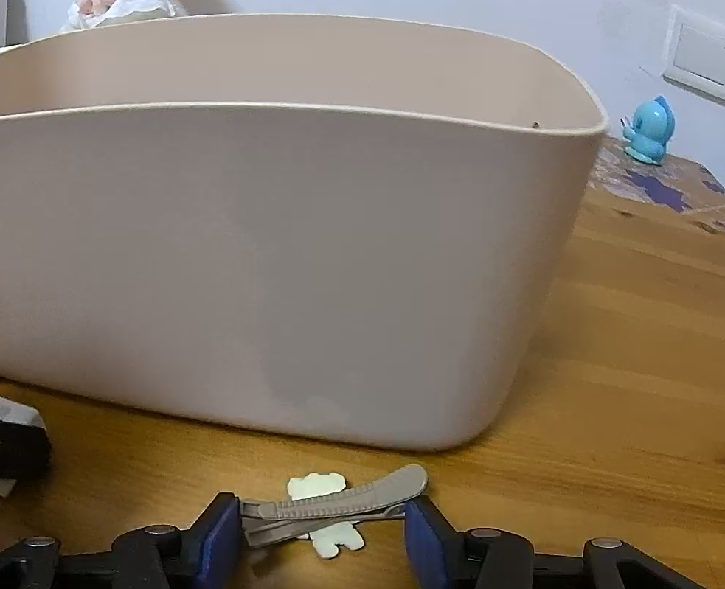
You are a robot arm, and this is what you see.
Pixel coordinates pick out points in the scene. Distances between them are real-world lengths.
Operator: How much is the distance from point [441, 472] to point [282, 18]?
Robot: roughly 9.7 inches
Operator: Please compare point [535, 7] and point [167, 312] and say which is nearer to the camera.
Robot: Point [167, 312] sits closer.
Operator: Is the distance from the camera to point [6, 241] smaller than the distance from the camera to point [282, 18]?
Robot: yes
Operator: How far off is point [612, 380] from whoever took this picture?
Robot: That's 8.9 inches.
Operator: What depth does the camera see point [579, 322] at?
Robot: It's about 10.3 inches away.
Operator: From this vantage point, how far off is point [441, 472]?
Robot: Around 7.1 inches.
